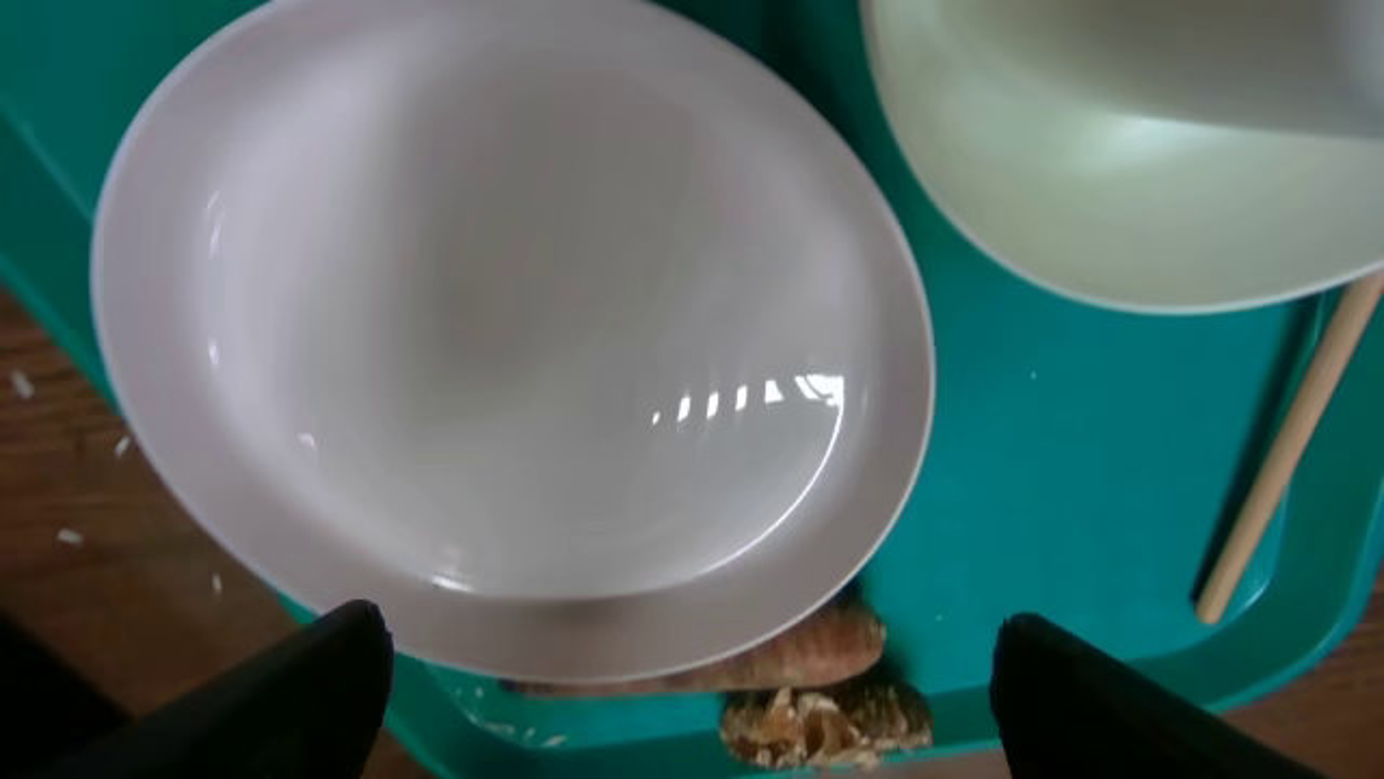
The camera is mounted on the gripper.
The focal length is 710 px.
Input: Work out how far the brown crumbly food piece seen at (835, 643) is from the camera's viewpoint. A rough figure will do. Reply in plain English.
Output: It's roughly 20 cm from the lens.
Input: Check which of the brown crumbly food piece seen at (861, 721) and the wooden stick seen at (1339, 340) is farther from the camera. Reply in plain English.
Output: The brown crumbly food piece is more distant.
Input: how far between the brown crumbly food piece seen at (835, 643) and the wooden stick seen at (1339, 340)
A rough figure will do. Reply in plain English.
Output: Around 14 cm.
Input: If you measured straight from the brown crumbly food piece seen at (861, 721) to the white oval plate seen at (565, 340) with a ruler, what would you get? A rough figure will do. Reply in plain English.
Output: ~15 cm
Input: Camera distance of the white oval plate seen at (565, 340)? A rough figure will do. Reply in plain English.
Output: I'd say 17 cm.
